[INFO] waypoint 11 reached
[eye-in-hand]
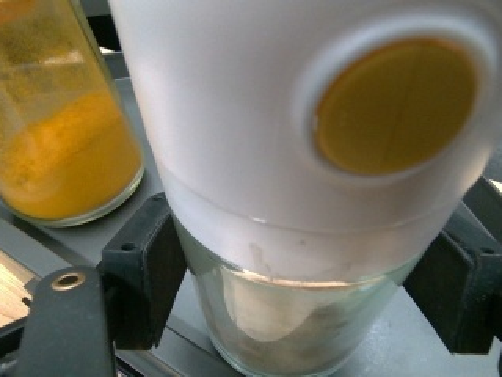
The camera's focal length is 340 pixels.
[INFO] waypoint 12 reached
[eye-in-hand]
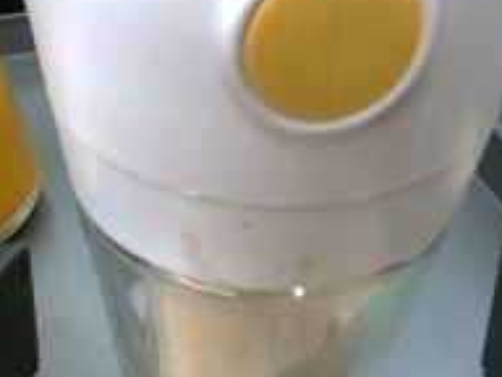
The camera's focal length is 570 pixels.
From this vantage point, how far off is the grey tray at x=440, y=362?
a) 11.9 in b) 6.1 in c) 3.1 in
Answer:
b
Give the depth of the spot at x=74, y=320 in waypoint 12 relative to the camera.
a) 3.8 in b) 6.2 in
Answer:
b
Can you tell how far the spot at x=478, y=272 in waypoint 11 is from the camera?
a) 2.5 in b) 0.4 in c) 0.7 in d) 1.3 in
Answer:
a
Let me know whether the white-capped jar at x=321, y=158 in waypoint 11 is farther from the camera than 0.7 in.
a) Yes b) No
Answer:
a
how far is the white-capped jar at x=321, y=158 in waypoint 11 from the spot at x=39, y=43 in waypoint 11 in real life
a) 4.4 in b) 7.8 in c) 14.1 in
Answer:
a
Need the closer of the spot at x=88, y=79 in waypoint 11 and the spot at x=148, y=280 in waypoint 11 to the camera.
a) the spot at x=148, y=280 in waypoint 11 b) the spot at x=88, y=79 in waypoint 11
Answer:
a
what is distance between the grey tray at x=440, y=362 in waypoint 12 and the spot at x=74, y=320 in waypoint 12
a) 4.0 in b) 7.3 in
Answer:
a
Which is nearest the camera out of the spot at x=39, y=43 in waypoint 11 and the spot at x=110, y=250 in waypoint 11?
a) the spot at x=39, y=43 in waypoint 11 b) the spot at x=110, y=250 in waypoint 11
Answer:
b
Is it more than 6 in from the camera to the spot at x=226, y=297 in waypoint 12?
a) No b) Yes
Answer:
a
